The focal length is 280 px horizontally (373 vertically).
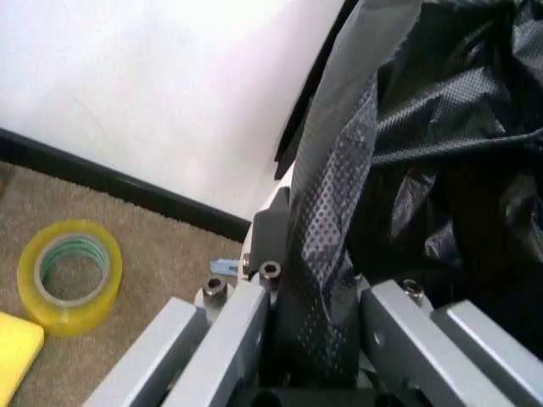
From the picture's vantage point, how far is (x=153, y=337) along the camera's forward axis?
0.072 m

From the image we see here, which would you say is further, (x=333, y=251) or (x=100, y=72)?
(x=100, y=72)

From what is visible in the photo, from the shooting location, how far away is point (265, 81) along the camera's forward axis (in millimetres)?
373

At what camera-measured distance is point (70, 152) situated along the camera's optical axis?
0.425 m

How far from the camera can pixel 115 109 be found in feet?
1.261

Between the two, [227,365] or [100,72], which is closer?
[227,365]

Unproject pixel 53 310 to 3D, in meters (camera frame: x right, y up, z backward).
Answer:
(-0.272, -0.100, -0.345)

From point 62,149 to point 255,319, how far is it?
0.473m

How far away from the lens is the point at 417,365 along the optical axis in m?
0.068

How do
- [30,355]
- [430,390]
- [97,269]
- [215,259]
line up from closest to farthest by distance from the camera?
[430,390] < [30,355] < [97,269] < [215,259]

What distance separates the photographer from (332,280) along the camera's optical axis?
0.261 ft

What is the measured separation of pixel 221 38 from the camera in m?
0.335

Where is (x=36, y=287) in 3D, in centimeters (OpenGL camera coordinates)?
(-29.4, -7.8, -34.4)

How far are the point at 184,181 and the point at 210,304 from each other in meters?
0.410

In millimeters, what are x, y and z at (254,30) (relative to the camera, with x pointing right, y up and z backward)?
(-18, 159, -332)

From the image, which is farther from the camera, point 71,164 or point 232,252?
point 232,252

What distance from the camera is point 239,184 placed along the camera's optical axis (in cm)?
48.9

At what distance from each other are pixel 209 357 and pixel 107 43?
0.363 m

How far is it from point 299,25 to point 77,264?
40.3cm

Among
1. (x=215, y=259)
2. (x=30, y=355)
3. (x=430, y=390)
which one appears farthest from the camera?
(x=215, y=259)

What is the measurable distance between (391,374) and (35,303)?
42.1cm

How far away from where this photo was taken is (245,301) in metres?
0.082

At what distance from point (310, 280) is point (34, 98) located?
1.482 feet
